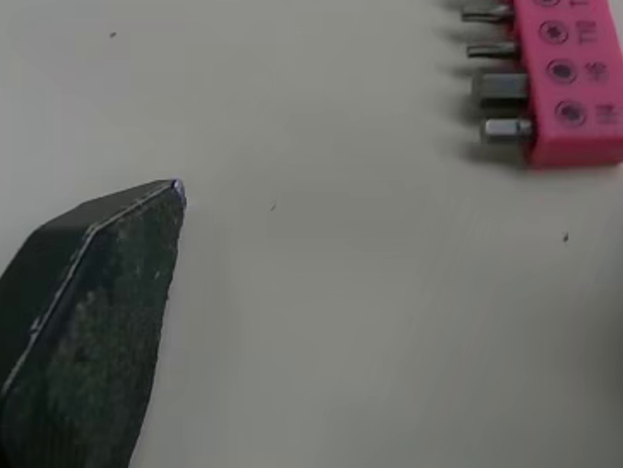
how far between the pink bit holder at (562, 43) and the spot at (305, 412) About 3 in.
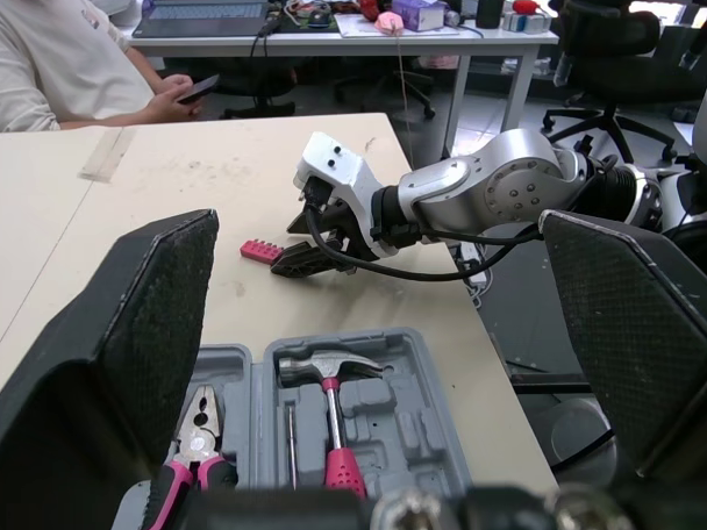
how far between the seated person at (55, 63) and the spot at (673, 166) About 43 in.
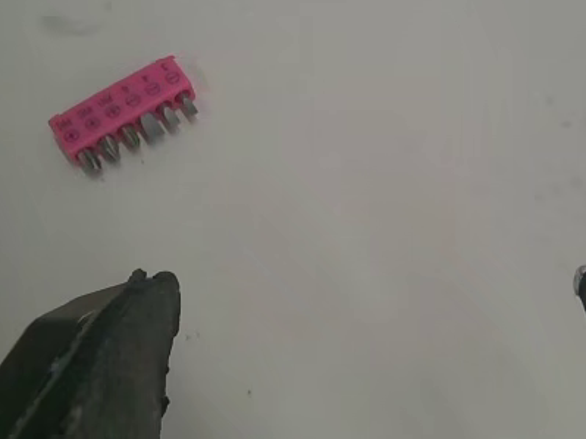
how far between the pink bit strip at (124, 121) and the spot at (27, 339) About 5 in.
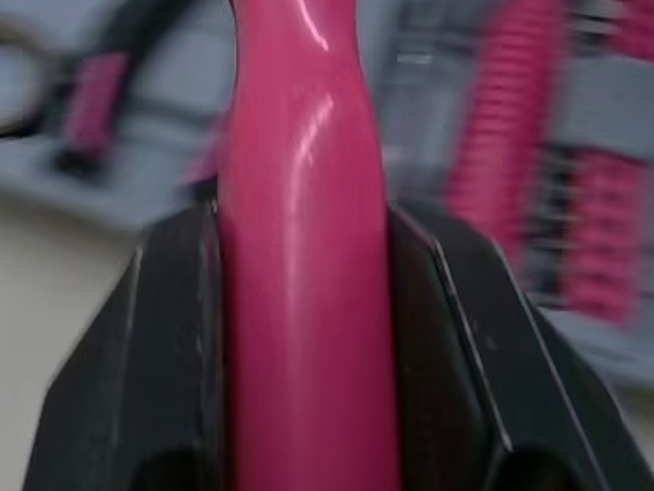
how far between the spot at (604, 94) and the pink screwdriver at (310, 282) About 7 in.
